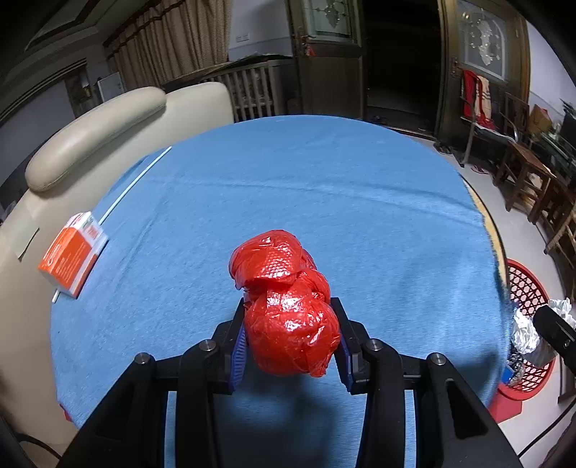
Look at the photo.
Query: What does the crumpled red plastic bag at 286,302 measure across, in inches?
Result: 1.6 in
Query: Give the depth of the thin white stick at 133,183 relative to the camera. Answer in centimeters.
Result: 44.5 cm
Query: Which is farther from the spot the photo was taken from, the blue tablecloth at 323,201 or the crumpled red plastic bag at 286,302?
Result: the blue tablecloth
